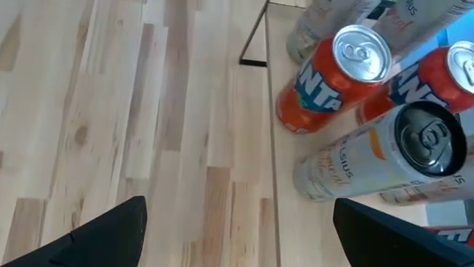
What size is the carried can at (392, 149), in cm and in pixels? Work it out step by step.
Actual span ≈ 15.7 cm
Edges: (294, 178), (462, 130)
Apparent span = sqrt((462 - 294)^2 + (178 - 130)^2) = 175 px
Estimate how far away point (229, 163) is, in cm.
47.6
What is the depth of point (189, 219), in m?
0.44
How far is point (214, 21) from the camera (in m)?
0.54
